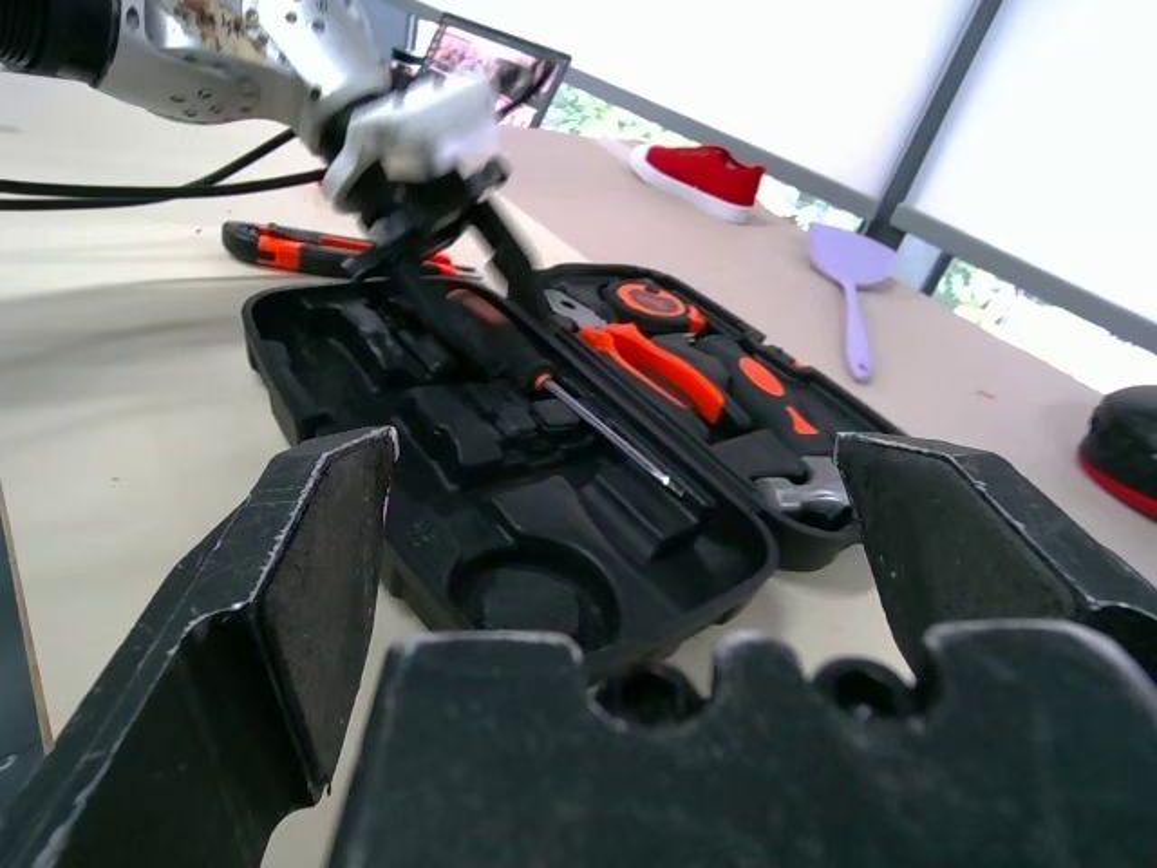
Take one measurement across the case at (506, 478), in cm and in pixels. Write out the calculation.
Actual size ~ 23.1 cm
Edges: (247, 337), (741, 606)
Apparent size = sqrt((741 - 247)**2 + (606 - 337)**2) = 562 px
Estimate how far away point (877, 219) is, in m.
0.844
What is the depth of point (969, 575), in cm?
7.0
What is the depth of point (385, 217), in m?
0.335
